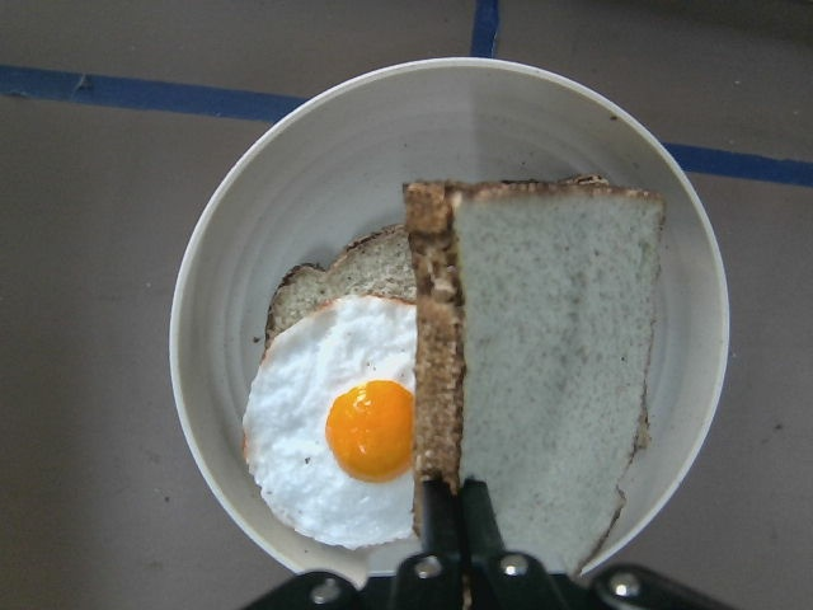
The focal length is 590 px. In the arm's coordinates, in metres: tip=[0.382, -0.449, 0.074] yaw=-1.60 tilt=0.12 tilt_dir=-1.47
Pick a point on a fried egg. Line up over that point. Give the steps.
Fried egg: pixel (328, 412)
Where the gripper would land: (415, 429)
Gap right in the image: about -0.034 m
Gap up in the image: about 0.017 m
Image right, in the arm's axes = (cos(yaw), sin(yaw)) = (cos(-1.60), sin(-1.60)) = (-0.029, -1.000)
Image up, in the arm's axes = (-sin(yaw), cos(yaw)) = (1.000, -0.029)
Move = gap right * image right + gap up * image up = -0.034 * (-0.029, -1.000) + 0.017 * (1.000, -0.029) = (0.018, 0.034) m
Goal = tip + move = (0.382, -0.449) + (0.018, 0.034) = (0.400, -0.415) m
Distance to move = sqrt(0.018^2 + 0.034^2) = 0.038 m
Lined up already (within 0.02 m)? 0.038 >= 0.02, so no
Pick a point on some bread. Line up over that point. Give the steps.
Bread: pixel (537, 272)
Where the gripper would land: (415, 429)
Gap right in the image: about 0.021 m
Gap up in the image: about 0.067 m
Image right, in the arm's axes = (cos(yaw), sin(yaw)) = (cos(-1.60), sin(-1.60)) = (-0.029, -1.000)
Image up, in the arm's axes = (-sin(yaw), cos(yaw)) = (1.000, -0.029)
Move = gap right * image right + gap up * image up = 0.021 * (-0.029, -1.000) + 0.067 * (1.000, -0.029) = (0.066, -0.023) m
Goal = tip + move = (0.382, -0.449) + (0.066, -0.023) = (0.448, -0.472) m
Distance to move = sqrt(0.066^2 + (-0.023)^2) = 0.070 m
Lined up already (within 0.02 m)? 0.070 >= 0.02, so no
